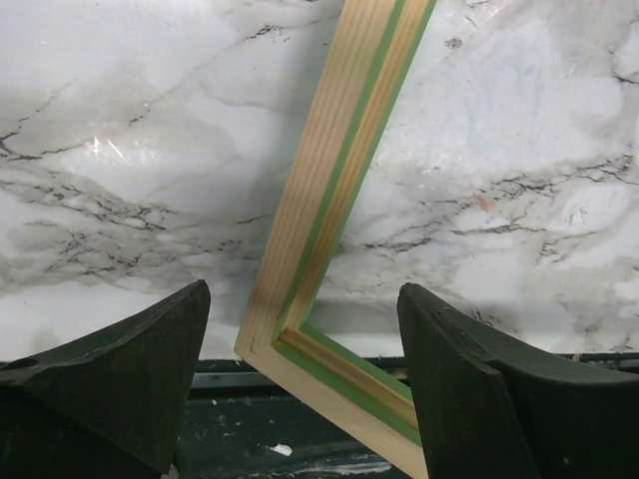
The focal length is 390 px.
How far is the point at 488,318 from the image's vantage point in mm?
207

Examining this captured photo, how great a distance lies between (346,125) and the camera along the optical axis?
5.13 inches

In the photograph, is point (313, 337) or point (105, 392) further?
point (313, 337)

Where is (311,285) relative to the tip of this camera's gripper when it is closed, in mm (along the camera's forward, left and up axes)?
(17, -2, 1)

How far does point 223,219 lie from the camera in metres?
0.156

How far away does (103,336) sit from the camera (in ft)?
0.301

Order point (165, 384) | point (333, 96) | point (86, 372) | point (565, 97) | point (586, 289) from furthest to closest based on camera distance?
point (586, 289) > point (565, 97) > point (333, 96) > point (165, 384) > point (86, 372)

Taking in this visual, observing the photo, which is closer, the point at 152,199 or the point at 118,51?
the point at 118,51

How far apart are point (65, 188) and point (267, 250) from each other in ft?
0.251

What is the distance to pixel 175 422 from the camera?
4.49 inches

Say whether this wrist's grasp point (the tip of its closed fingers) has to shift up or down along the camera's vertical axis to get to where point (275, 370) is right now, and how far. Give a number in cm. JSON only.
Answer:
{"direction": "down", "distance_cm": 3.5}

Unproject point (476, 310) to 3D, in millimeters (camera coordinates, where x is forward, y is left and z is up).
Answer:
(203, -80, -35)

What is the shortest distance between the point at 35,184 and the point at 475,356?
0.503 ft

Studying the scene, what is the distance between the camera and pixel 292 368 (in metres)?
0.164

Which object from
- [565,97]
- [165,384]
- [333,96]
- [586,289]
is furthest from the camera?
[586,289]

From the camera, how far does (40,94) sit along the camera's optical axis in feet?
0.412

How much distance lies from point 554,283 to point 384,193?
0.366 ft

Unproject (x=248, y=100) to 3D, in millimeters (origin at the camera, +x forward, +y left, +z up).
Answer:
(137, 26, 50)

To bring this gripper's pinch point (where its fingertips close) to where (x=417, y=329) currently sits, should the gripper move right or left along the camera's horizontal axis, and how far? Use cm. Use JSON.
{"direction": "right", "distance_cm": 3.6}

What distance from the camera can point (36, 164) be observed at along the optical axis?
0.136 metres

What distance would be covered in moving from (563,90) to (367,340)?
0.140 meters

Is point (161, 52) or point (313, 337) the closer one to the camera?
point (161, 52)

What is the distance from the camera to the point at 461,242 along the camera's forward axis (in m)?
0.180

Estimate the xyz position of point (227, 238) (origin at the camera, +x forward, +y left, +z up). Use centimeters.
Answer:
(16.1, 3.9, 0.3)

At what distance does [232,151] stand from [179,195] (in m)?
0.027

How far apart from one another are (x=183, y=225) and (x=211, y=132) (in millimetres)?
39

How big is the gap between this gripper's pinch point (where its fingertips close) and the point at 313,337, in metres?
0.034
